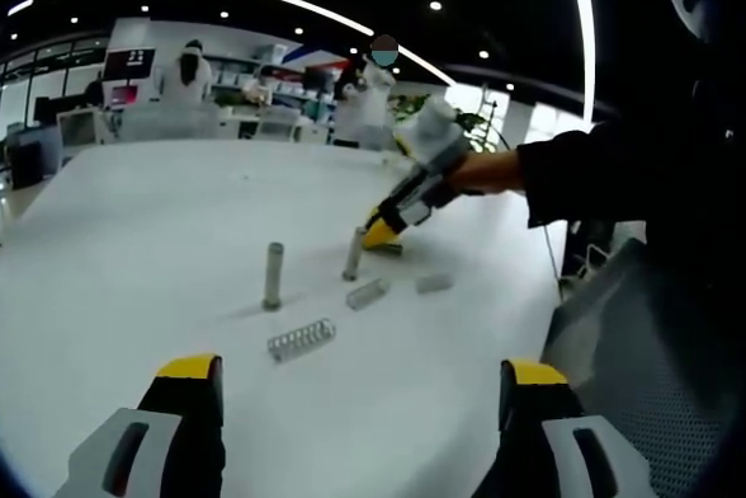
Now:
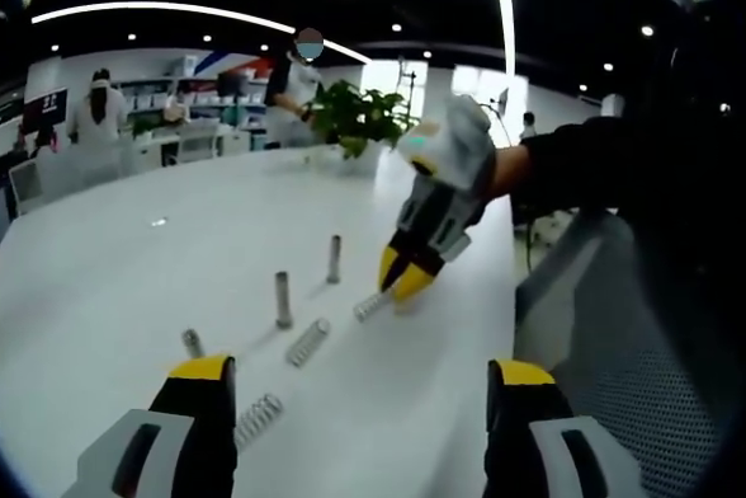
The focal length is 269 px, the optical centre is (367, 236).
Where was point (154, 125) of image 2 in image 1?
[235, 102]
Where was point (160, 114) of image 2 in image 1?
[241, 93]
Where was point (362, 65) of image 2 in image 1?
[446, 86]
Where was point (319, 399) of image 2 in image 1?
[362, 345]
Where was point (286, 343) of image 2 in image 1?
[343, 296]
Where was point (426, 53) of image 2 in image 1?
[509, 86]
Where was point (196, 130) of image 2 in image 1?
[276, 115]
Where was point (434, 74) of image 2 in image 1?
[515, 107]
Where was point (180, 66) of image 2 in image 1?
[269, 53]
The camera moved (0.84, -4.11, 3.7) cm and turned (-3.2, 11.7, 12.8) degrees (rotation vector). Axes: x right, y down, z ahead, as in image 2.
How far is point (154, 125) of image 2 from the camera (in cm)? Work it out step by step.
Match in image 1: (235, 102)
Lens distortion: too large to triangulate
Depth ≈ 272.3 cm
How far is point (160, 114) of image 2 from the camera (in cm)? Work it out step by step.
Match in image 1: (241, 93)
Lens distortion: too large to triangulate
Depth ≈ 293.0 cm
